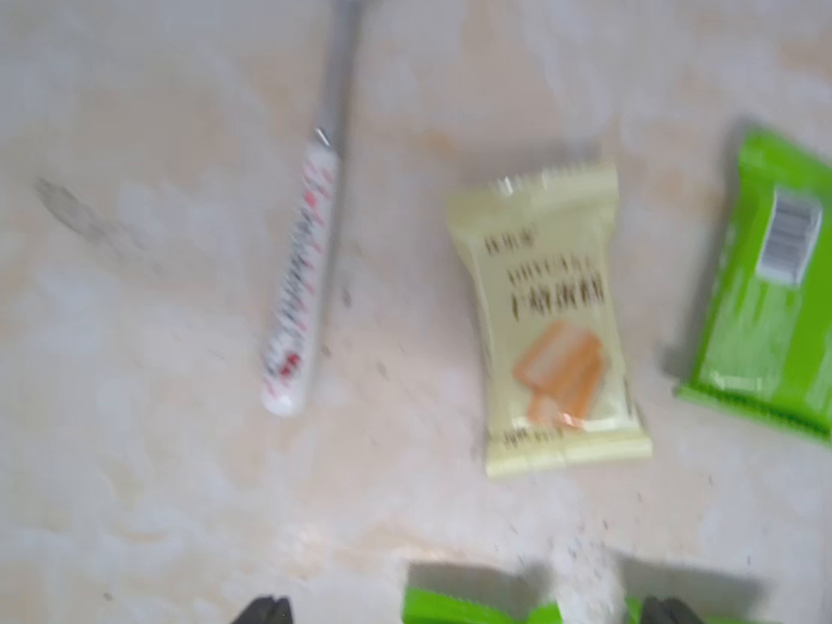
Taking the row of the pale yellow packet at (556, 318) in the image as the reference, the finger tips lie below it.
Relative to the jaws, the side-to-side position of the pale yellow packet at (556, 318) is 0.036 m to the right.
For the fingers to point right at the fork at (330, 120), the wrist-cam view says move up.
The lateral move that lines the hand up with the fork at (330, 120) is 0.036 m to the left.
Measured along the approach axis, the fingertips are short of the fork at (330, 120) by 0.112 m.
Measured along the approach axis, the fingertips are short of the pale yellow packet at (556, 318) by 0.077 m.
